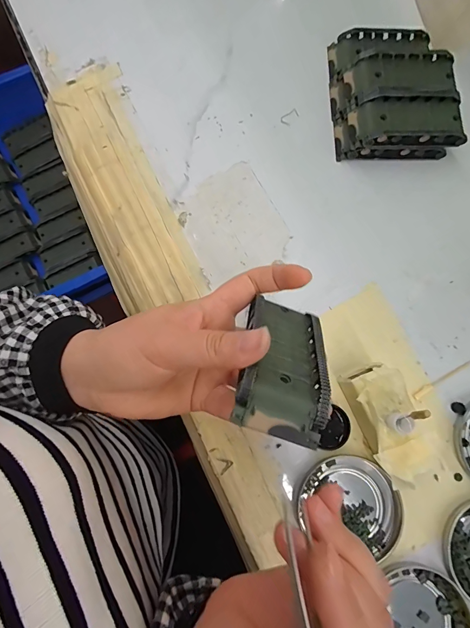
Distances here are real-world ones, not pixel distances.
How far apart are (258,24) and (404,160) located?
0.707ft

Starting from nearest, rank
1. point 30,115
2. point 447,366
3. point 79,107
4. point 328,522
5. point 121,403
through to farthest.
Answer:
point 328,522
point 121,403
point 447,366
point 79,107
point 30,115

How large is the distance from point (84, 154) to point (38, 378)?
21.8 centimetres

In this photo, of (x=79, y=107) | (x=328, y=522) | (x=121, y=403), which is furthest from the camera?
(x=79, y=107)

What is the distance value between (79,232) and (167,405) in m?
0.438

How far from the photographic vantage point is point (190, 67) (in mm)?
342

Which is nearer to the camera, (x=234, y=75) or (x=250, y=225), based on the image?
(x=250, y=225)

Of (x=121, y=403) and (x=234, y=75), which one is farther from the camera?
(x=234, y=75)

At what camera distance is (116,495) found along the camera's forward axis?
0.805 ft

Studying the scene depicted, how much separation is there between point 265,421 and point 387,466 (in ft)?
0.465

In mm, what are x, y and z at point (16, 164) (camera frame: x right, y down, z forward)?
(-373, -254, 561)

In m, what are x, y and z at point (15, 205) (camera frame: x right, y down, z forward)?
(-0.369, -0.181, 0.552)

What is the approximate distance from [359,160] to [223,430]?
0.279 metres

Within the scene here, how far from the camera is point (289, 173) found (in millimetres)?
325

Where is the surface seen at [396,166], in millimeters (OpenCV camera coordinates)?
(152, -139, 326)

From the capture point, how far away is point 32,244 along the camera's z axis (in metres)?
0.533

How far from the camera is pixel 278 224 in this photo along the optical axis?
31.5 cm

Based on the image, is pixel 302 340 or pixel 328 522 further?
pixel 302 340

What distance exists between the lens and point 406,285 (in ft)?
1.012

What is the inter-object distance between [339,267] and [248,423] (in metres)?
0.202

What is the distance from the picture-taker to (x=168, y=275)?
0.295 meters

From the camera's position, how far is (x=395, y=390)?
257mm

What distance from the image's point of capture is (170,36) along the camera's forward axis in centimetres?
35.3
